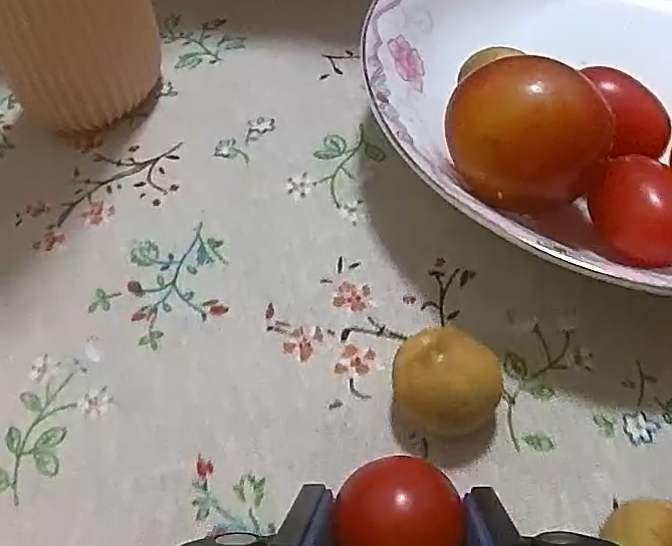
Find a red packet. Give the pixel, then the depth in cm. I don't see the red packet anywhere in the frame.
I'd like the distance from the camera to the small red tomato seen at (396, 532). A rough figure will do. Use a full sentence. The picture puts the small red tomato seen at (396, 532) at a depth of 14 centimetres.
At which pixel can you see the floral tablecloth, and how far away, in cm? (2, 298), 22 centimetres
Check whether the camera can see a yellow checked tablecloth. no
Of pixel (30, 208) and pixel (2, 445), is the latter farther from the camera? no
